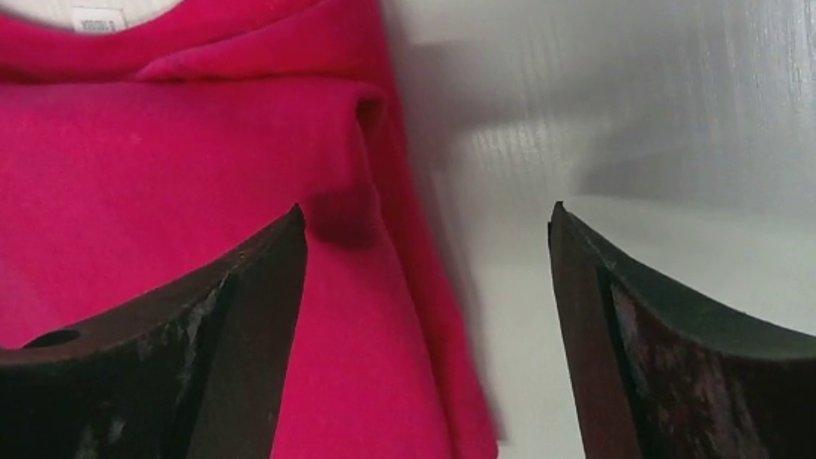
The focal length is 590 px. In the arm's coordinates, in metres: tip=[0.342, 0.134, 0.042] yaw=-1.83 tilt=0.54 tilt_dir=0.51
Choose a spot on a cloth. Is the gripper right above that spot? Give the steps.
Cloth: at (137, 148)
Where the gripper would land: (466, 176)
Offset right in the picture ≈ -0.086 m
Offset up in the picture ≈ 0.011 m
Picture right, in the arm's axes = (cos(yaw), sin(yaw)) = (cos(-1.83), sin(-1.83)) = (-0.256, -0.967)
Picture up, in the arm's axes = (-sin(yaw), cos(yaw)) = (0.967, -0.256)
Move = offset right × picture right + offset up × picture up = -0.086 × (-0.256, -0.967) + 0.011 × (0.967, -0.256) = (0.033, 0.080) m
Goal = tip + move = (0.342, 0.134) + (0.033, 0.080) = (0.375, 0.214) m
Distance to move = √(0.033² + 0.080²) = 0.087 m
Lined up (within 0.02 m)? 0.087 ≥ 0.02, so no
